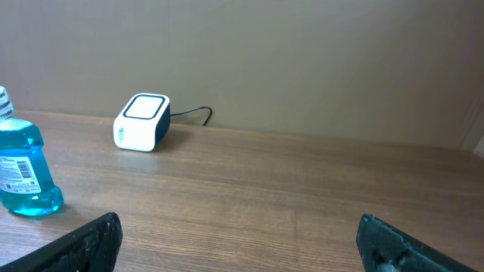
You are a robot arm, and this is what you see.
Would a robot that believes the white barcode scanner is further left than the blue mouthwash bottle located at (31, 196) in this view be mistaken? Answer: yes
If this photo were mirrored horizontally, would the white barcode scanner appear to the right or left of the blue mouthwash bottle located at (31, 196)? Answer: left
If both were the same real size, which would look smaller in the photo: the blue mouthwash bottle located at (31, 196) or the white barcode scanner? Answer: the white barcode scanner
Plotting raw top-origin pixel (x, y) centers on a standard y-up chart, which point sits nearer the chart's top, the white barcode scanner or the blue mouthwash bottle located at (31, 196)? Answer: the blue mouthwash bottle
Would the camera flash's light be weaker by the time it reached the blue mouthwash bottle located at (31, 196) than at the white barcode scanner? Answer: no
